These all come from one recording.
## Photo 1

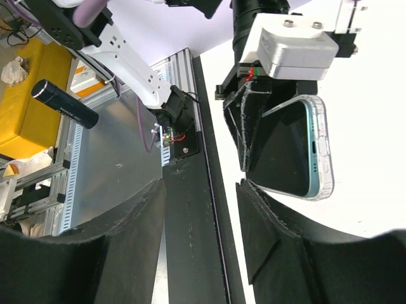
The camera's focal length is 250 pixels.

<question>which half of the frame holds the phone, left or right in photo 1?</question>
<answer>right</answer>
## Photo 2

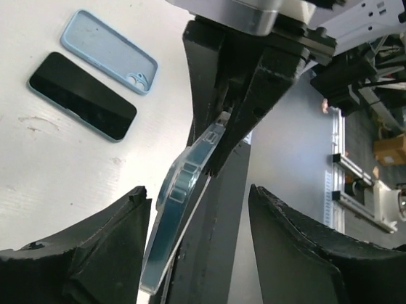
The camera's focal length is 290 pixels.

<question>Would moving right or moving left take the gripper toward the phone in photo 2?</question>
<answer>left</answer>
